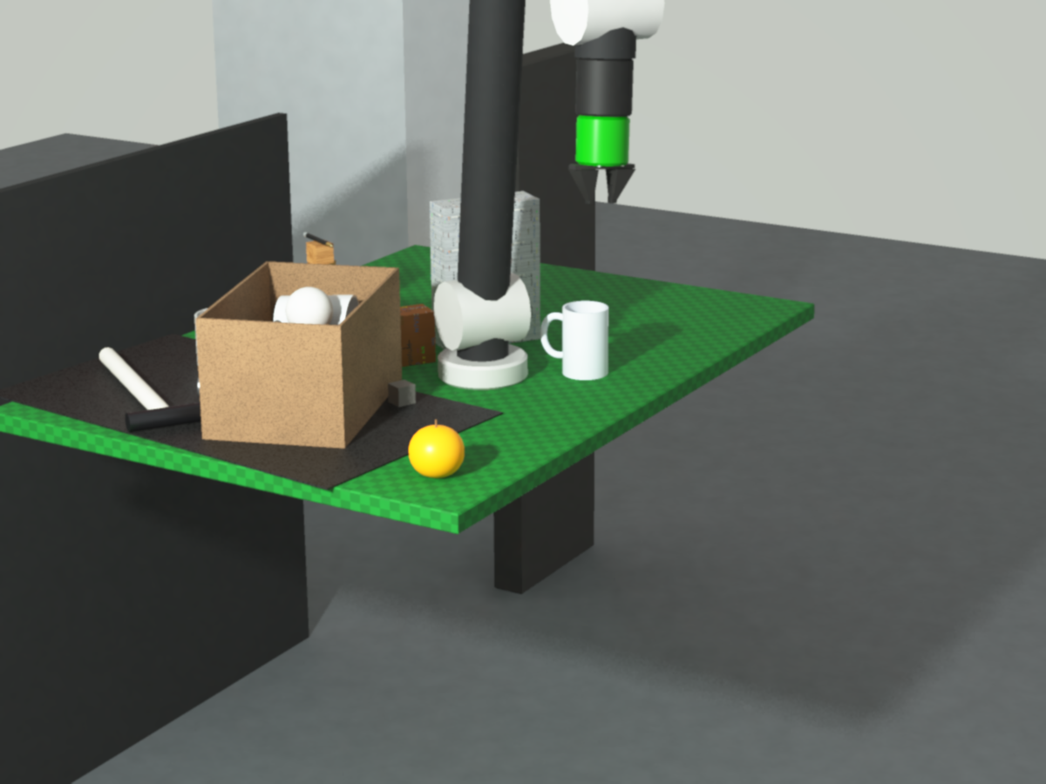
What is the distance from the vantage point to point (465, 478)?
2740 millimetres

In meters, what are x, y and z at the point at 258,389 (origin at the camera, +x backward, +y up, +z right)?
(-2.844, 0.003, -0.353)

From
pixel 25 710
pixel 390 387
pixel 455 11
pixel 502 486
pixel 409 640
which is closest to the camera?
pixel 502 486

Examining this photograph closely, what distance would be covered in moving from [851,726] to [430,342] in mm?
1249

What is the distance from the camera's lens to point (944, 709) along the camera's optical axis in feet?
13.090

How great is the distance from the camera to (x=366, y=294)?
308.8 centimetres

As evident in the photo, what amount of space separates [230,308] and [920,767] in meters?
1.587

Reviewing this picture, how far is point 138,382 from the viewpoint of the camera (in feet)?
9.966

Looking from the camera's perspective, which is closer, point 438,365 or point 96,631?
point 438,365

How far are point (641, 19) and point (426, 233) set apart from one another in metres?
2.693

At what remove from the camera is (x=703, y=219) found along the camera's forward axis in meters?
7.650

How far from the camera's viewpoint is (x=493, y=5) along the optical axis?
288.1 centimetres

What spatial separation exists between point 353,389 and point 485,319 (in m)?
0.279

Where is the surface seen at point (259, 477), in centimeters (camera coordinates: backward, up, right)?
(-277.5, -11.2, -34.3)

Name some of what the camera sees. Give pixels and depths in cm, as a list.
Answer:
- block [319, 253]: 326.8 cm
- ball [309, 307]: 294.5 cm

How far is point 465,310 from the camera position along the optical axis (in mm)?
3047

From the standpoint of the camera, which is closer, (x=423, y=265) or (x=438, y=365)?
(x=438, y=365)

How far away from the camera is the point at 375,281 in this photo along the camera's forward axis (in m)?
3.079
